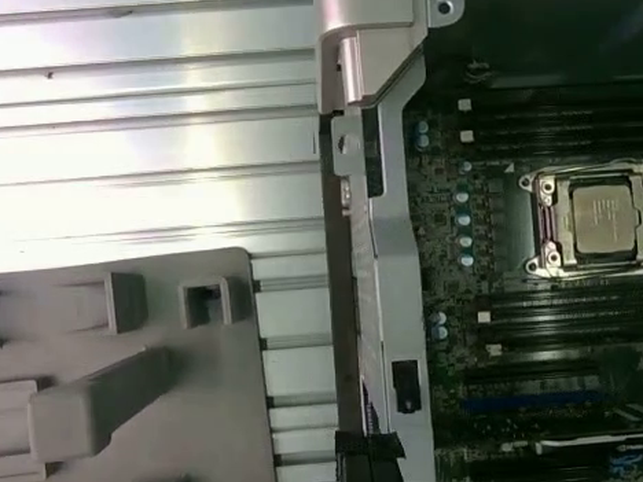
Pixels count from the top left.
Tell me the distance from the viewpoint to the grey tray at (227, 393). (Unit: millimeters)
362 mm.
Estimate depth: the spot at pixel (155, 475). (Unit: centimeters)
35.8 cm.
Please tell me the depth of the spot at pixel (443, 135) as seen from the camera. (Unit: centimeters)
35.7 cm.
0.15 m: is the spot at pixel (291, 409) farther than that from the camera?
Yep.
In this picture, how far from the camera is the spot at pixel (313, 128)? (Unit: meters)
0.378 m.
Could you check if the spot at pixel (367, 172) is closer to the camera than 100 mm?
Nope.
